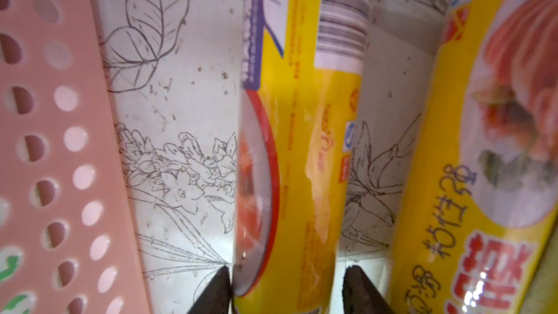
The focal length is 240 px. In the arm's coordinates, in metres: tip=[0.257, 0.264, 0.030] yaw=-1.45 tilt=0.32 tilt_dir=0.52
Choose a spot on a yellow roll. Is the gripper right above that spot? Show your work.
Yellow roll: at (286, 155)
Going straight down, the gripper lands at: (290, 281)
Offset right in the image ≈ 0.000 m
Offset up in the image ≈ 0.051 m
Image right, in the arm's axes = (cos(yaw), sin(yaw)) = (cos(-1.45), sin(-1.45)) = (0.121, -0.993)
Image up, in the arm's axes = (-sin(yaw), cos(yaw)) = (0.993, 0.121)
Move = offset right × image right + offset up × image up = 0.000 × (0.121, -0.993) + 0.051 × (0.993, 0.121) = (0.051, 0.006) m
Target = tip + move = (0.257, 0.264) + (0.051, 0.006) = (0.308, 0.270) m
Distance to move = √(0.051² + 0.006²) = 0.051 m
Lined up (within 0.02 m)? 0.051 ≥ 0.02, so no
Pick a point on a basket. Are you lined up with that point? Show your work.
Basket: at (90, 73)
Going straight down, the gripper lands at: (290, 281)
Offset right in the image ≈ -0.088 m
Offset up in the image ≈ 0.075 m
Image right, in the arm's axes = (cos(yaw), sin(yaw)) = (cos(-1.45), sin(-1.45)) = (0.121, -0.993)
Image up, in the arm's axes = (-sin(yaw), cos(yaw)) = (0.993, 0.121)
Move = offset right × image right + offset up × image up = -0.088 × (0.121, -0.993) + 0.075 × (0.993, 0.121) = (0.064, 0.096) m
Target = tip + move = (0.257, 0.264) + (0.064, 0.096) = (0.321, 0.360) m
Distance to move = √(0.064² + 0.096²) = 0.115 m
Lined up (within 0.02 m)? 0.115 ≥ 0.02, so no
